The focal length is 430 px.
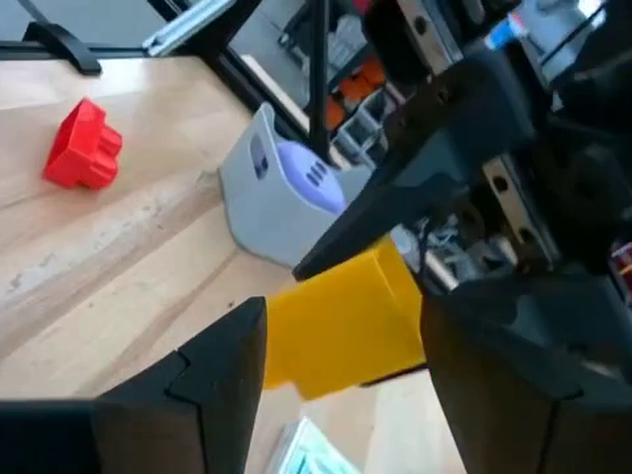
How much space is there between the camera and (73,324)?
0.760ft

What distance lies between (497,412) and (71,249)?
0.26m

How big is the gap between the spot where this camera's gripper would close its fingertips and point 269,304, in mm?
24

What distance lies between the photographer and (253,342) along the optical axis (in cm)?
8.6

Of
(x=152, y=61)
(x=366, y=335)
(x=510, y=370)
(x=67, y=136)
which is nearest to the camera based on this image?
(x=510, y=370)

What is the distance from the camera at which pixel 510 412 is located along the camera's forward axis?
0.07m

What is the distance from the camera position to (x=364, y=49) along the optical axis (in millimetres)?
2499

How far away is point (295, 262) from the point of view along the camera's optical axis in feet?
1.35

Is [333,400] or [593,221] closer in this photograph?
[593,221]

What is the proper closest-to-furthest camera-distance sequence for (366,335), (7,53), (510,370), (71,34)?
1. (510,370)
2. (366,335)
3. (7,53)
4. (71,34)

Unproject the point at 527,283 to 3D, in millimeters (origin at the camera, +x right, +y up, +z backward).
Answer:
(68, -15, -138)

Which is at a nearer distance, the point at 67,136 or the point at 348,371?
the point at 348,371

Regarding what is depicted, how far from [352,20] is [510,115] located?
2.68 m

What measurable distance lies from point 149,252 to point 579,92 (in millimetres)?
272

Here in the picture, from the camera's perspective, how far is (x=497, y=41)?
0.14 m

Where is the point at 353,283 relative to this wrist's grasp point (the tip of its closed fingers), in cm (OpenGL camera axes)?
(0.3, 0.6, -0.8)

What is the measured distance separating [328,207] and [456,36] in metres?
0.25

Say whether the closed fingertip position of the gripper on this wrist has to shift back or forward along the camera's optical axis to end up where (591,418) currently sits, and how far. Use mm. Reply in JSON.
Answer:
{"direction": "back", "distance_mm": 57}

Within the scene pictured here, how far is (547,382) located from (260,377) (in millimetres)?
56

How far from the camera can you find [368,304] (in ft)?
0.38

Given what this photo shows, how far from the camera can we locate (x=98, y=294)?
0.832 feet

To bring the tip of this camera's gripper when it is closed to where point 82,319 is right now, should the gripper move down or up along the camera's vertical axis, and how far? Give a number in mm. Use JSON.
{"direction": "down", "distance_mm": 28}

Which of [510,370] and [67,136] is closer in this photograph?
[510,370]

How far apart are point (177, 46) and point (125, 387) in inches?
22.23

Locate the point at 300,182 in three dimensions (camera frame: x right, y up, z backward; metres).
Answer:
(-0.014, 0.048, -0.375)

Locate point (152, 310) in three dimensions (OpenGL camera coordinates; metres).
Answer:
(-0.108, -0.048, -0.276)

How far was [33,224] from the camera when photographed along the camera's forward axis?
25.0cm
